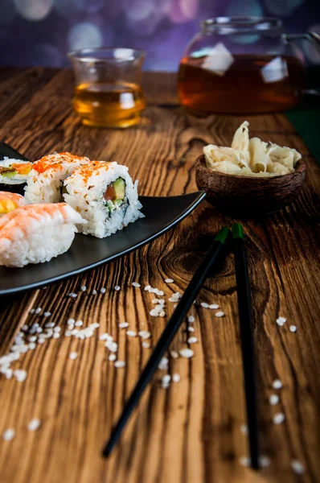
- the wooden bowl at (248, 190) maximum length (cm): 7
- true width of the glass cup at (108, 86) (cm): 7
- width of the sushi roll at (103, 197) (cm): 5
